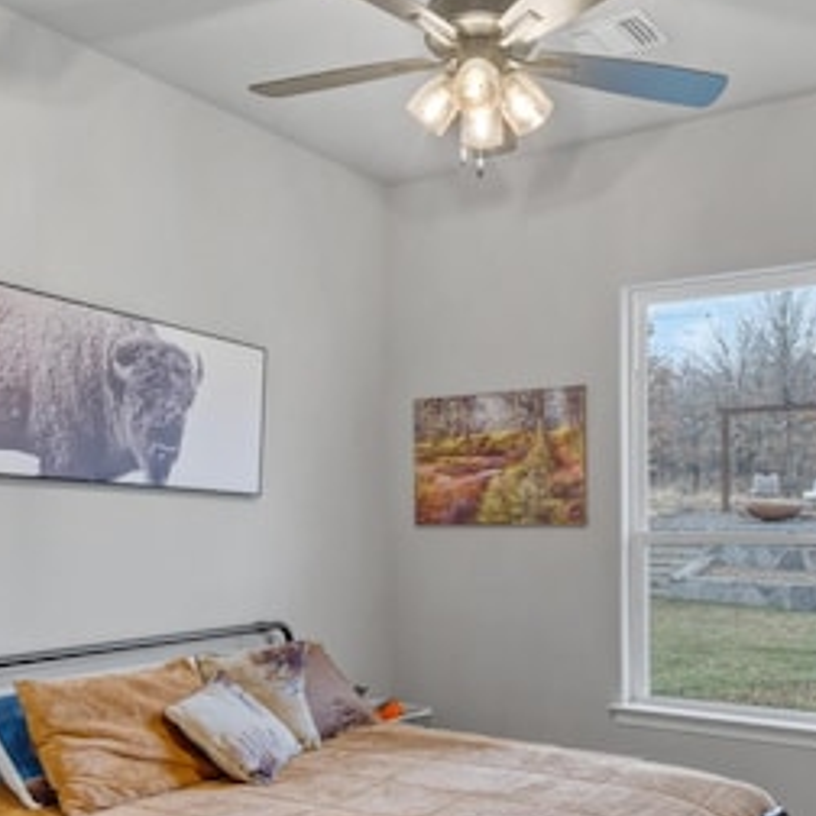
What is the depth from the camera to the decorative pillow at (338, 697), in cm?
384.8
